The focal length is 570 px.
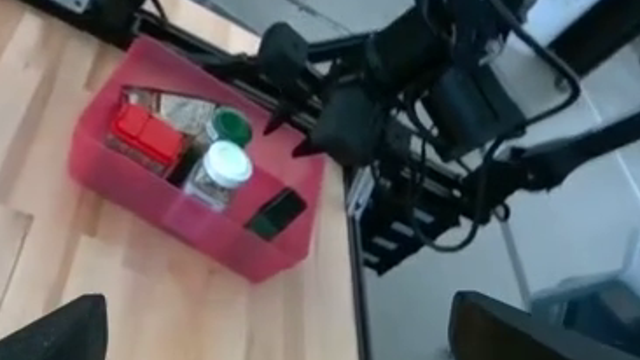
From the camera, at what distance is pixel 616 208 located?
3.993 metres

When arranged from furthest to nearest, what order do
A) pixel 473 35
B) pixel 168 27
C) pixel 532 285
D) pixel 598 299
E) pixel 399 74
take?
pixel 532 285
pixel 598 299
pixel 168 27
pixel 399 74
pixel 473 35

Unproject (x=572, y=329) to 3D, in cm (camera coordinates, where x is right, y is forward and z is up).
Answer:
(66.4, 160.9, -40.3)

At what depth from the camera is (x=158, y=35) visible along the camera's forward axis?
719 mm

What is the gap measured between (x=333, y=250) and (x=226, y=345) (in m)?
0.218

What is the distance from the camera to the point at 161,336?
0.481 metres

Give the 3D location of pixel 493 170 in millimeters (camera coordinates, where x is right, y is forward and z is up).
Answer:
(250, 888, 12)

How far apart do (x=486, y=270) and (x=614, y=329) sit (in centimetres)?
89.6

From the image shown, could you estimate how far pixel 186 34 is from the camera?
0.748 meters

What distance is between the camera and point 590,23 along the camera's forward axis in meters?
4.903

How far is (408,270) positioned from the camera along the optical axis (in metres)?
2.248

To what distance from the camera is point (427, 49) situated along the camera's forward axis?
1.627 feet

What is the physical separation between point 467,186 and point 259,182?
1.268 feet

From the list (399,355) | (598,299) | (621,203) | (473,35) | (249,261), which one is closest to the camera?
(473,35)

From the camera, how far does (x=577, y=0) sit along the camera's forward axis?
4704 millimetres

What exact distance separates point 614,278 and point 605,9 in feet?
13.158

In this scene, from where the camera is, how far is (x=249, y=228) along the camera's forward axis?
0.541 meters

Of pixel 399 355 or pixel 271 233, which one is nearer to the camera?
pixel 271 233

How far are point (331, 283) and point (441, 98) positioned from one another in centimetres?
26.2

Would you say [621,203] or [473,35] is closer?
[473,35]

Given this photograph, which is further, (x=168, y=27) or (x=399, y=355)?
(x=399, y=355)

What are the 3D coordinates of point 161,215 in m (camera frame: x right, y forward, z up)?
(-0.154, 0.534, -0.035)

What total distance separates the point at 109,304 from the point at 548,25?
4.967m
